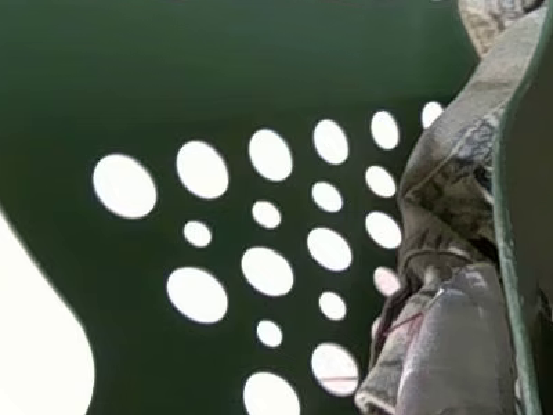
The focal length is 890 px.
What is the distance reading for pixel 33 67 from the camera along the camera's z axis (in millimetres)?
254

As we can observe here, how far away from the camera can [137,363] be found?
0.255 meters

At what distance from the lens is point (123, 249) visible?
0.261m

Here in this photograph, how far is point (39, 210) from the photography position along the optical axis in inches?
9.97
